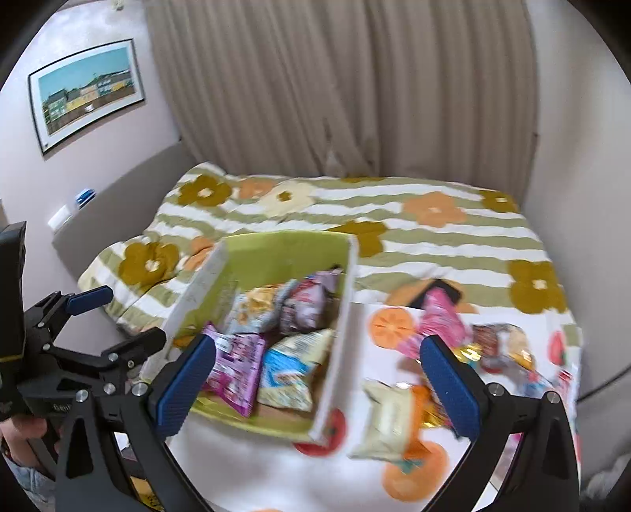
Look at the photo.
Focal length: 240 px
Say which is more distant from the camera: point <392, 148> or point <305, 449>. point <392, 148>
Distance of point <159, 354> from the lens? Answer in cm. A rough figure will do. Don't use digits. twenty-eight centimetres
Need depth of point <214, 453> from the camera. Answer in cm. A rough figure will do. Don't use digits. twenty-six centimetres
